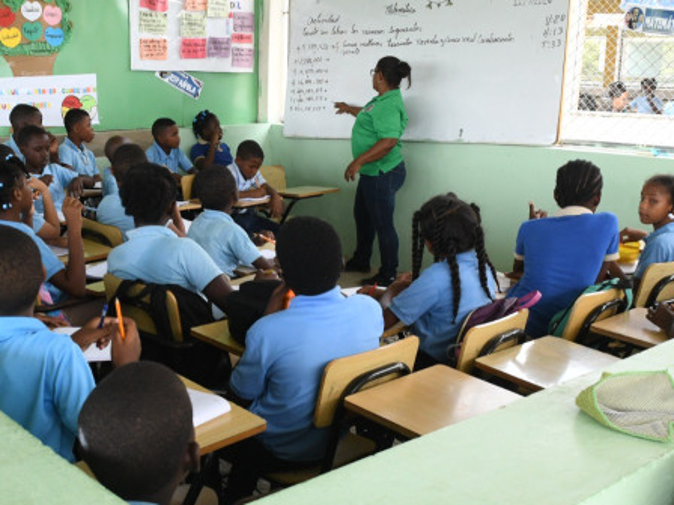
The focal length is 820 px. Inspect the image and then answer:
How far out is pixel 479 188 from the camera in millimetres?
5927

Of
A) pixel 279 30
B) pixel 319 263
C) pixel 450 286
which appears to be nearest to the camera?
pixel 319 263

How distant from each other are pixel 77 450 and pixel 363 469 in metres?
1.00

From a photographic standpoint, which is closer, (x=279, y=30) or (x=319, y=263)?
(x=319, y=263)

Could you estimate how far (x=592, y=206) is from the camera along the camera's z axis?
12.8ft

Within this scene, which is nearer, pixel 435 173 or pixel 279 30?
pixel 435 173

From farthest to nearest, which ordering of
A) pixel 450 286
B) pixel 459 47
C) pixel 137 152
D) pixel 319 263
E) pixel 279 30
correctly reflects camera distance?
1. pixel 279 30
2. pixel 459 47
3. pixel 137 152
4. pixel 450 286
5. pixel 319 263

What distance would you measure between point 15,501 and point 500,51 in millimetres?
5297

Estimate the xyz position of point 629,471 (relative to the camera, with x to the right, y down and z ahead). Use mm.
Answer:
(393, 297, 1146)

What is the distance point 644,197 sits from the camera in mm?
4023

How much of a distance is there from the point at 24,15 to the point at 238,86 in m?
2.05

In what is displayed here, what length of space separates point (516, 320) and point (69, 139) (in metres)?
3.98

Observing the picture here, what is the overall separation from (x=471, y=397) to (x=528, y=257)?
147cm

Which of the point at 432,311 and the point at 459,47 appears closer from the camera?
the point at 432,311

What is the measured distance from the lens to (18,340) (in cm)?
170

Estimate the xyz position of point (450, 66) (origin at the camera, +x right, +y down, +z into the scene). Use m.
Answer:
(0.79, -1.31, 5.97)

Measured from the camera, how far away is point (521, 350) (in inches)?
107

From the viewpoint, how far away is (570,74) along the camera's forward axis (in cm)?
559

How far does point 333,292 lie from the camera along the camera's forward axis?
2.39 metres

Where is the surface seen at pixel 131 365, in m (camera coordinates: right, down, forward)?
(-0.35, 0.20, 1.37)

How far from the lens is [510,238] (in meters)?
5.86

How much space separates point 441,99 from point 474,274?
129 inches

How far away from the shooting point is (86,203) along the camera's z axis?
5349mm
